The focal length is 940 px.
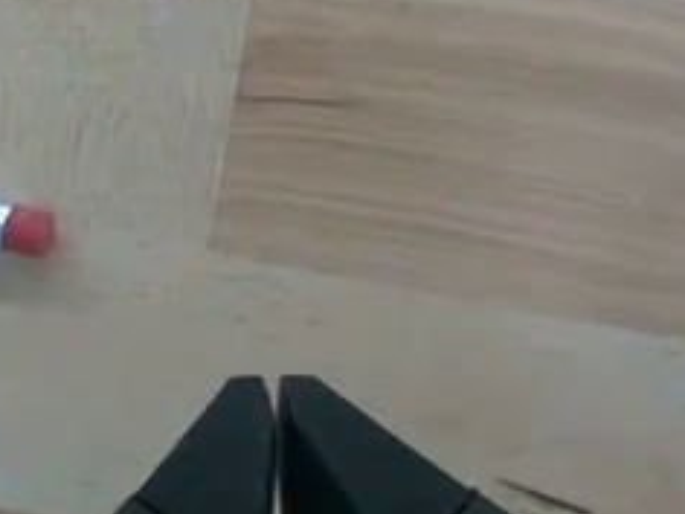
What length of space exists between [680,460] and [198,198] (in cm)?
7.4

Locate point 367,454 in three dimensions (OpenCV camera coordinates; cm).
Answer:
(0.2, 1.7, 8.4)

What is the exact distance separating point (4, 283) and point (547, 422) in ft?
0.26

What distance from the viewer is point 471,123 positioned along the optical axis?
132 mm

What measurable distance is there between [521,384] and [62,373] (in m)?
0.07

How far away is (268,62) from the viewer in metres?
0.13

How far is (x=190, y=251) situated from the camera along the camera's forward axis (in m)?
0.13

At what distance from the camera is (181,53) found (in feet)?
0.43

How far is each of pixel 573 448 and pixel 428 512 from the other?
65 mm

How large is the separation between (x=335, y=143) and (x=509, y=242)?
0.089 feet

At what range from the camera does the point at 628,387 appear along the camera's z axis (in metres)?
0.13

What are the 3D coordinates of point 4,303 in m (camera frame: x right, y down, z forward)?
(-0.050, 0.007, 0.134)

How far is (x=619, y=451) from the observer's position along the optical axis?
13.4 cm

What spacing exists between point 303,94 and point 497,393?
0.161 feet

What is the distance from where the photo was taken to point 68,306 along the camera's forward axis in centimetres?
13.4

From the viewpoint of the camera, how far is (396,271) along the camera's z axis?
0.13 metres

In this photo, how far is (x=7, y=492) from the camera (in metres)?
0.14

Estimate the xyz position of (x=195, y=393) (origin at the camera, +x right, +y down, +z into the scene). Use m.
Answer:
(-0.021, 0.020, 0.134)
